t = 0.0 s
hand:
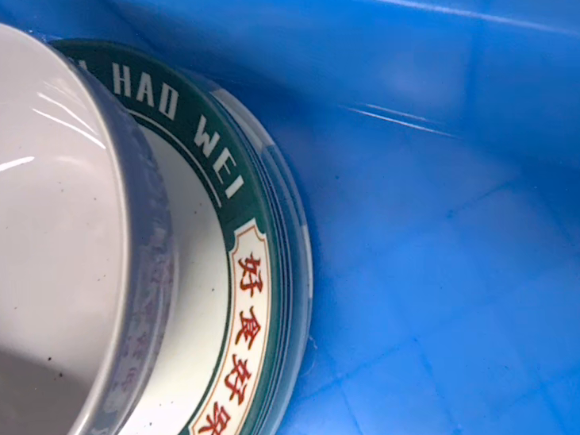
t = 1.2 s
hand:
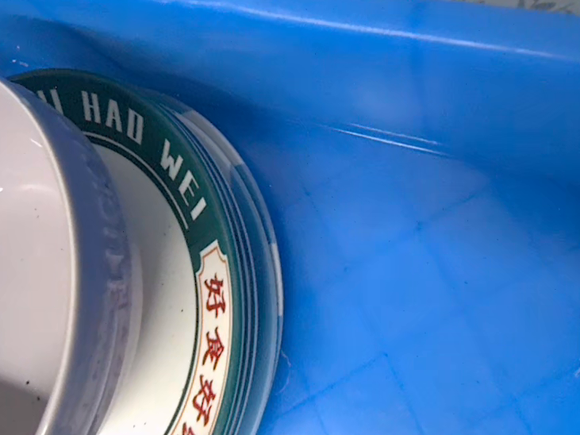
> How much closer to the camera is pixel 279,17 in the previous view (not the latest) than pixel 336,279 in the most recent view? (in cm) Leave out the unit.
5.0
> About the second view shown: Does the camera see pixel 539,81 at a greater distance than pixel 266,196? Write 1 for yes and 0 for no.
0
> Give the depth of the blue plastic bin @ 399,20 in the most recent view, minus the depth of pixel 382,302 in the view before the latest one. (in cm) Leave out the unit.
-8.4
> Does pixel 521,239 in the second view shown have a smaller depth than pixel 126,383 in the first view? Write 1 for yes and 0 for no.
0
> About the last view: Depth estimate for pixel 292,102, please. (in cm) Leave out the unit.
22.5
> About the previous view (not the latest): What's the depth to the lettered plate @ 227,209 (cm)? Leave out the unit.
20.8
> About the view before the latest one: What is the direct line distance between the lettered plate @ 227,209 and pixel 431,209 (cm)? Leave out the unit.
8.5
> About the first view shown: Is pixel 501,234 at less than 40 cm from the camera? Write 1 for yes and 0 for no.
1
